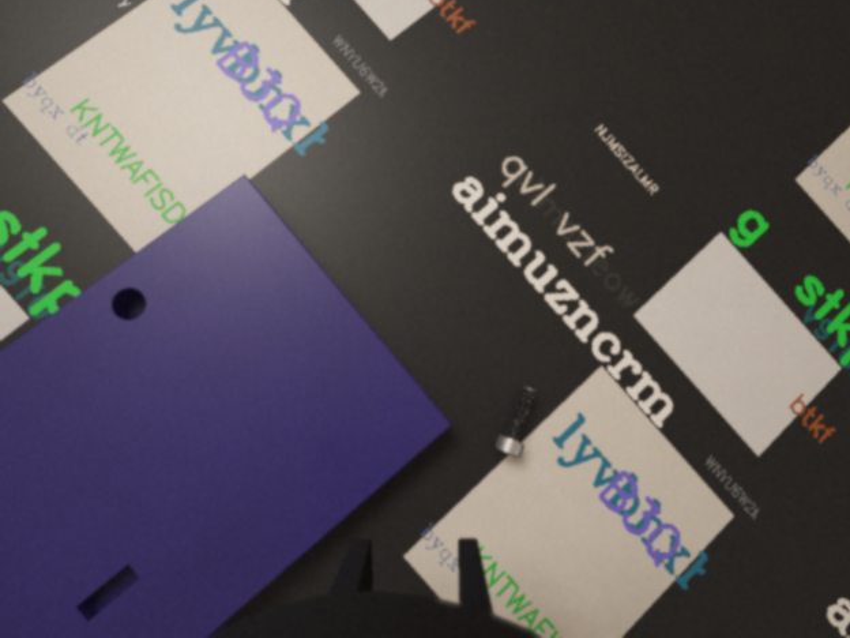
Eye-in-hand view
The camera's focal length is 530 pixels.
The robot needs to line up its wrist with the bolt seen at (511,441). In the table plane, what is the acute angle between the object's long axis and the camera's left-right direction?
69°
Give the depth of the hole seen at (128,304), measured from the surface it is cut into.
1 cm
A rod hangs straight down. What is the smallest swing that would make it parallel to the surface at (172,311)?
90°
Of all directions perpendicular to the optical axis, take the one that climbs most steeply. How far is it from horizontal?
7°
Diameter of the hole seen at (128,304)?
1 cm
